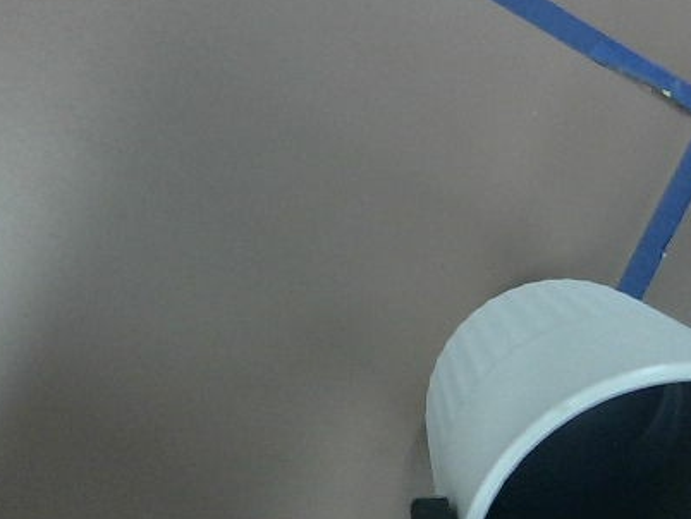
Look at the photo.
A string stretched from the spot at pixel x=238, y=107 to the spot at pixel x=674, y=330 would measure 14 centimetres.
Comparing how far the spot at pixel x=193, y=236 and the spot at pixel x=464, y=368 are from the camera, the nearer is the spot at pixel x=464, y=368.
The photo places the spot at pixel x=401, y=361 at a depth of 25 centimetres.
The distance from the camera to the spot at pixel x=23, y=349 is 24 centimetres.
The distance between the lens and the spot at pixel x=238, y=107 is 25 centimetres.
